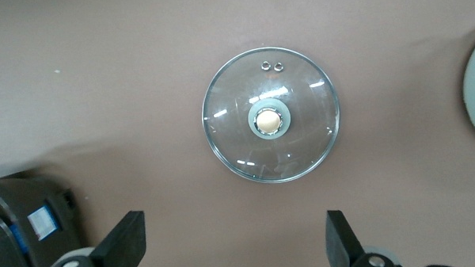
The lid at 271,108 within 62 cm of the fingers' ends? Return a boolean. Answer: true
